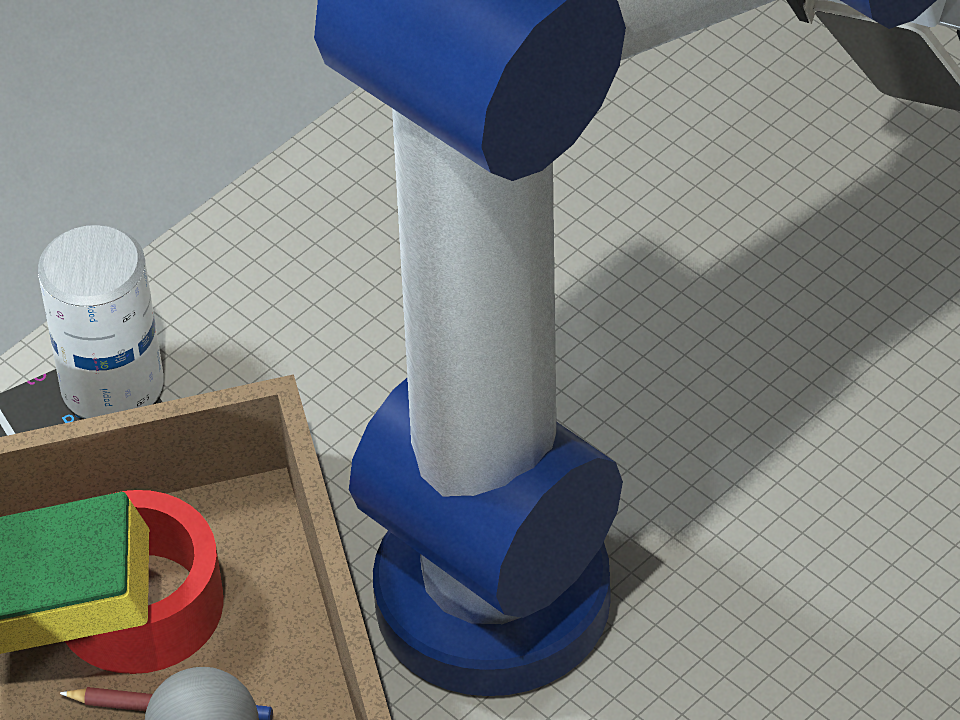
Question: Checking: how far is the point at (x=701, y=63) from my camera right now? (Unit: centimetres)
Answer: 268

Question: What distance separates the can at (x=101, y=321) from the camera? (Unit: centimetres)
Answer: 241

Question: Can you see whether the point at (x=512, y=543) or the point at (x=619, y=84) is farther from the camera?
Answer: point at (x=619, y=84)

Question: how far between the point at (x=764, y=243) and the can at (x=101, y=321)
(Unit: centimetres)
Answer: 45

Question: Depth reading at the point at (x=180, y=498)? (Unit: centimetres)
Answer: 245

Question: Tell me the distance from the viewpoint to the point at (x=266, y=551). (Unit: centimetres)
Answer: 242

Question: i need the depth for the phone at (x=895, y=56)
(Unit: centimetres)
Answer: 243

